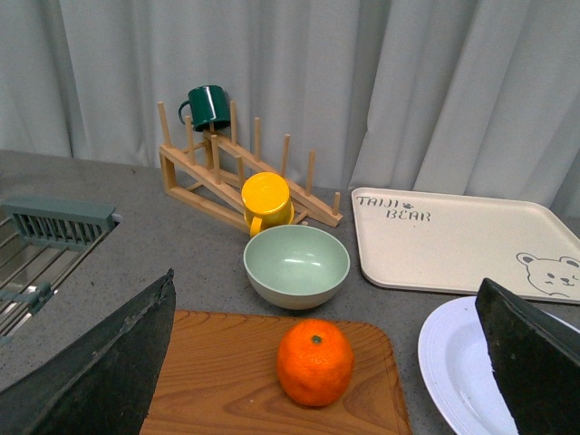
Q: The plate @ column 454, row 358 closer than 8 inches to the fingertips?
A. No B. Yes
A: A.
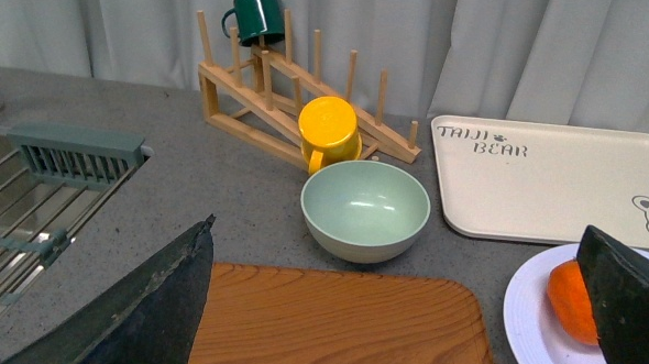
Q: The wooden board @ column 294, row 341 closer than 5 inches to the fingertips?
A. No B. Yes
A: A.
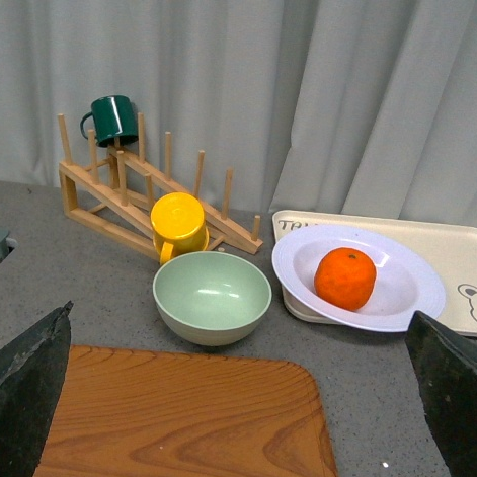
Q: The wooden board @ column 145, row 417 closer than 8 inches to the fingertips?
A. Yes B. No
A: B.
